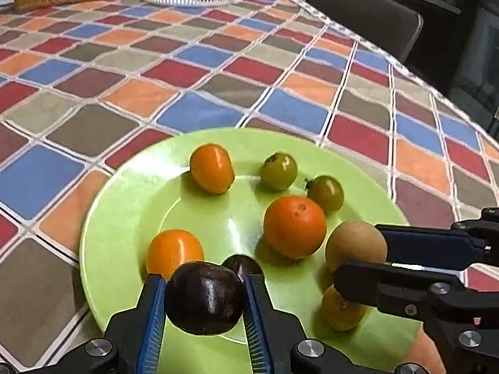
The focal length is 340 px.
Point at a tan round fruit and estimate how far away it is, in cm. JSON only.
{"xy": [354, 240], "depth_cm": 13.6}
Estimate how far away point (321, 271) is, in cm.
20.5
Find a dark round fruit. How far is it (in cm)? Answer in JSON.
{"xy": [206, 295], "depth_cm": 11.1}
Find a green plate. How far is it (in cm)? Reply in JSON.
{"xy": [150, 194], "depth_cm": 22.9}
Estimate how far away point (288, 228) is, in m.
0.193
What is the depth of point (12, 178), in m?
0.250
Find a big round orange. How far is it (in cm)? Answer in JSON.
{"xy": [296, 227], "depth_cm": 19.3}
